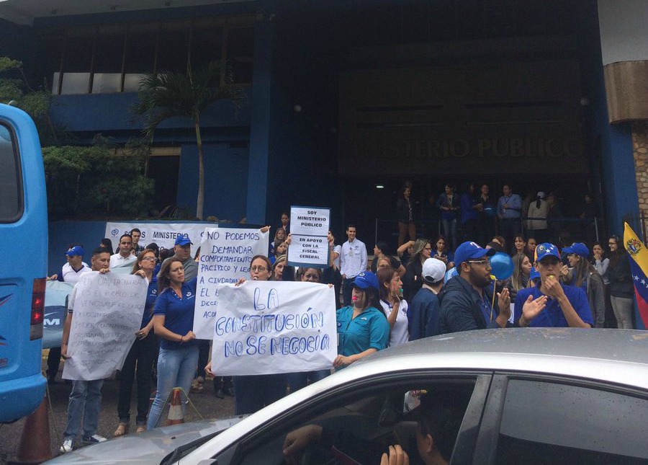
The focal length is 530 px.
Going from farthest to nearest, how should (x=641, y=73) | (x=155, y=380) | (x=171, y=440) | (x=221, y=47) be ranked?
1. (x=221, y=47)
2. (x=641, y=73)
3. (x=155, y=380)
4. (x=171, y=440)

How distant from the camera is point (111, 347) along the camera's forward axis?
17.4 feet

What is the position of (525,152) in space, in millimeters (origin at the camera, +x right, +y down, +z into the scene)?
(6539, -2597, 17172)

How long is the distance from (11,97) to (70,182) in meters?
2.65

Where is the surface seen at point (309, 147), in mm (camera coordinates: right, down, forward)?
(-458, -2635, 16391)

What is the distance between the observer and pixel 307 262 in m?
7.57

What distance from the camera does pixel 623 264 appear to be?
877 centimetres

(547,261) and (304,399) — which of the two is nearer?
(304,399)

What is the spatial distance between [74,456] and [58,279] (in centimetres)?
611

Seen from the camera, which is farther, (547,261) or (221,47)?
(221,47)

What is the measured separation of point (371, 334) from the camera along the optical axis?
13.9ft

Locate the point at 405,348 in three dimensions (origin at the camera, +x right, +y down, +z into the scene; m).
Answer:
(0.32, 0.46, 2.10)

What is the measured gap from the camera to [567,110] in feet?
55.2

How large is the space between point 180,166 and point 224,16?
14.5ft

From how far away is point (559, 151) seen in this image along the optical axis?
1684 centimetres

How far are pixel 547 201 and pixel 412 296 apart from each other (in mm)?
6893

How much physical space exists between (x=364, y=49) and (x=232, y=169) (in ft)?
23.1

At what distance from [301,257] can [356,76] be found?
12459mm

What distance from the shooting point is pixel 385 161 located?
59.5 ft

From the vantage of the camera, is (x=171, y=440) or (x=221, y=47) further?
(x=221, y=47)

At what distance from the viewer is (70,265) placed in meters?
7.79

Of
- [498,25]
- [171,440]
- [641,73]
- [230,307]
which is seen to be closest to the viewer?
[171,440]

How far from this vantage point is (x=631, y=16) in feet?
36.3
